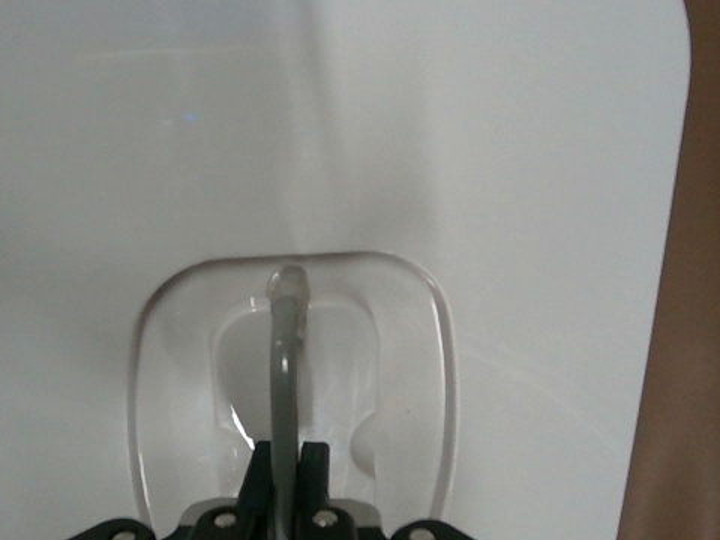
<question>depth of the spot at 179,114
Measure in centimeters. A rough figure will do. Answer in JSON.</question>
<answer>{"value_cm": 25}</answer>
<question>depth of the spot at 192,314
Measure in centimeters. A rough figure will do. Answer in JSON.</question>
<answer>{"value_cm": 25}</answer>
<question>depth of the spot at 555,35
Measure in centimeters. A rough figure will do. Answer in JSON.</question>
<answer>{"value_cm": 29}</answer>
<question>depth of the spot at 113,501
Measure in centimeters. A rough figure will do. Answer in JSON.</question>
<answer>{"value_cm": 26}</answer>
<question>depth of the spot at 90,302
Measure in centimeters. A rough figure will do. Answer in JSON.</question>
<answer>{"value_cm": 26}</answer>
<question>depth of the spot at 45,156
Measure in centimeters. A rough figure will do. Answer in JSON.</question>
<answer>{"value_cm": 25}</answer>
